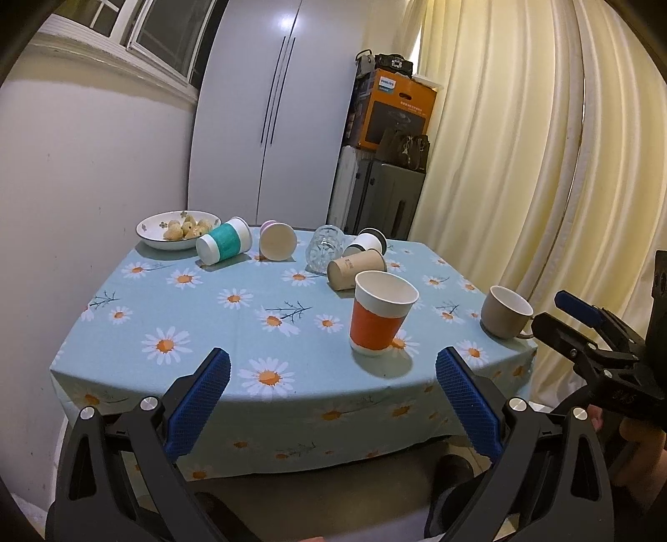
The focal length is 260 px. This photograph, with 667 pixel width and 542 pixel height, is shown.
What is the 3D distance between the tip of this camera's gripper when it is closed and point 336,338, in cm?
21.3

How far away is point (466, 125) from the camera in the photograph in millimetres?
1049

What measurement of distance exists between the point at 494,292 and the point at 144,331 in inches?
22.86

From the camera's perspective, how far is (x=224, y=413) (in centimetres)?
22.4

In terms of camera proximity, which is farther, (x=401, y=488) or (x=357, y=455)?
(x=401, y=488)

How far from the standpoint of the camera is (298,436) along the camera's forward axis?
28.5 cm

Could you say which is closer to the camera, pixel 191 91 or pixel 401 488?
pixel 401 488

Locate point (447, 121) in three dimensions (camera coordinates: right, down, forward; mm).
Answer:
(631, -881, 1146)

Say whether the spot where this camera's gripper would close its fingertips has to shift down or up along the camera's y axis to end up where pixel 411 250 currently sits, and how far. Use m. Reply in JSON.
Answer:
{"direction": "up", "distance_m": 0.118}

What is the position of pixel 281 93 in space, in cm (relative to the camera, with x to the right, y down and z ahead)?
(-34.5, -119.6, 131.9)

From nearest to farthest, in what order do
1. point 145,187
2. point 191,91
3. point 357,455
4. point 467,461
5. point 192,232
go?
point 357,455, point 192,232, point 467,461, point 145,187, point 191,91

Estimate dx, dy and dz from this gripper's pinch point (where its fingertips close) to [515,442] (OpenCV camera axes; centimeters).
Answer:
(5.0, 1.0, -8.3)

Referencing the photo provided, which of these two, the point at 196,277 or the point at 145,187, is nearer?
the point at 196,277

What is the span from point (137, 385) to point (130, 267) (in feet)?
0.903

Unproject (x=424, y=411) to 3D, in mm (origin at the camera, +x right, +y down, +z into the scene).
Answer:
(138, 203, 341)

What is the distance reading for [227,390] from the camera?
228 millimetres

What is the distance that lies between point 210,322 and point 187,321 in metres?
0.032

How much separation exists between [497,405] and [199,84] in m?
1.941

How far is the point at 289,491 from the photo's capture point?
17.47 inches

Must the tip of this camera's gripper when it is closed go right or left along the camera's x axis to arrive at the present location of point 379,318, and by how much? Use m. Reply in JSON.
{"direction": "right", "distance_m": 0.051}

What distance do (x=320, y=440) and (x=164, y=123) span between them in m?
1.399

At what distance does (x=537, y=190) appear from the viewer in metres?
0.727

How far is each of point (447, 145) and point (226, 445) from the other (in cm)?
155.0

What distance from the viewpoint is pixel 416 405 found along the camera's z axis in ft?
1.054

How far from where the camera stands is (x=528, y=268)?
82.8 cm

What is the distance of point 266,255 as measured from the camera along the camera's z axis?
49.1 cm

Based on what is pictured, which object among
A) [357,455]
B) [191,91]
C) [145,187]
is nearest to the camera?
[357,455]
